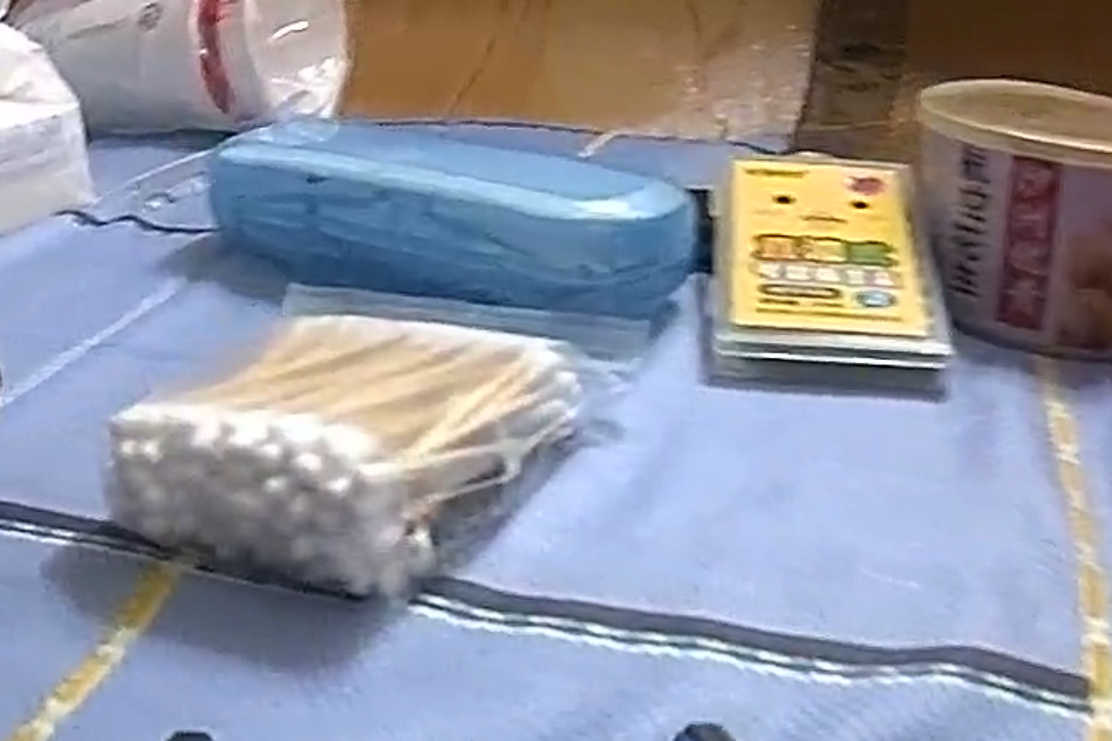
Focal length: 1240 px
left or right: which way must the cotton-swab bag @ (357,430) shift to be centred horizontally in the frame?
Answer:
Right.
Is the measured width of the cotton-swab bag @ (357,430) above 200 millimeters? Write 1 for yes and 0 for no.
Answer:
0
